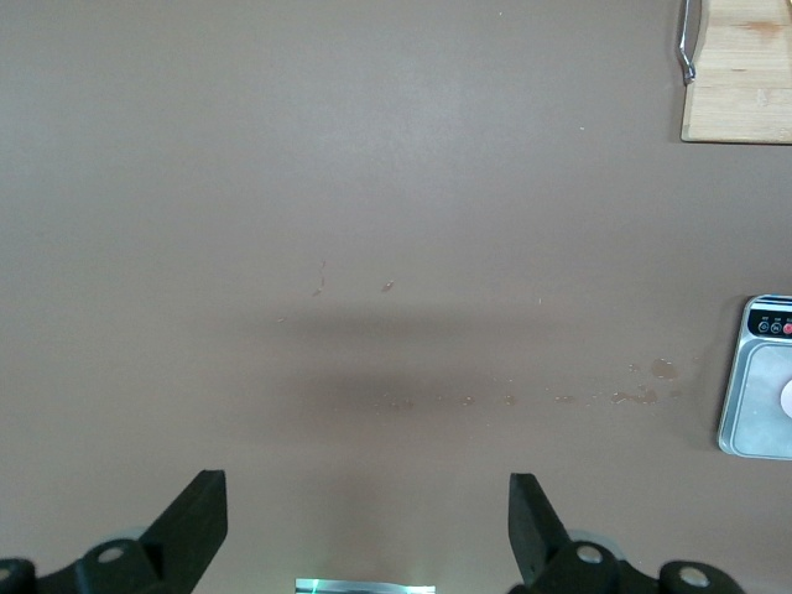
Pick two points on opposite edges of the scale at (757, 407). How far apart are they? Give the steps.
Actual size ≈ 19.7 cm
Edges: (755, 297), (755, 457)
Apparent size = 457 - 297 = 160 px
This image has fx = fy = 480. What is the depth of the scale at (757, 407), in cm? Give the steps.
Depth = focal length * actual size / apparent size = 480 * 19.7 / 160 = 59.1 cm
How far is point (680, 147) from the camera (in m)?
0.541
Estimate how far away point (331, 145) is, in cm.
55.0
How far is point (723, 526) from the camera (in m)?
0.637
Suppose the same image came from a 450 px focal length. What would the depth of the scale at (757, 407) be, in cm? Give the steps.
Depth = focal length * actual size / apparent size = 450 * 19.7 / 160 = 55.4 cm
